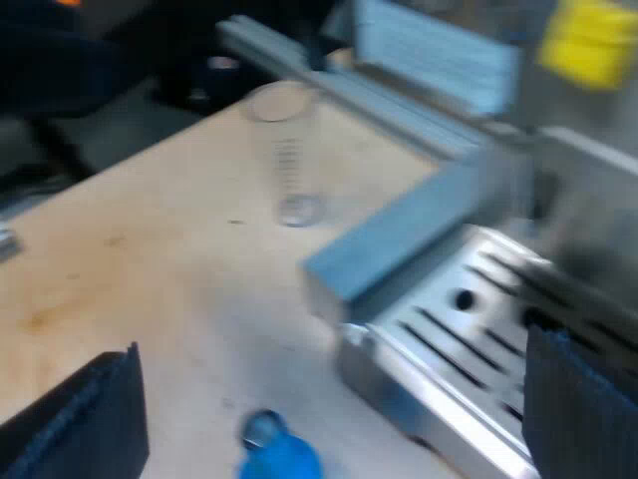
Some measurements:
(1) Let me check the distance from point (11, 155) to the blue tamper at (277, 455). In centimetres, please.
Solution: about 205.1 centimetres
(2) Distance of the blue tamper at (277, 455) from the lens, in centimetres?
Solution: about 32.5 centimetres
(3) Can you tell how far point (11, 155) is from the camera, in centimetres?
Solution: about 204.8 centimetres
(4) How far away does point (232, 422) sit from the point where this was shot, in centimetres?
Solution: about 40.2 centimetres
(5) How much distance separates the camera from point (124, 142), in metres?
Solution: about 1.926 metres
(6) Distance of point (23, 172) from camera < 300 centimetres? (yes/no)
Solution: yes
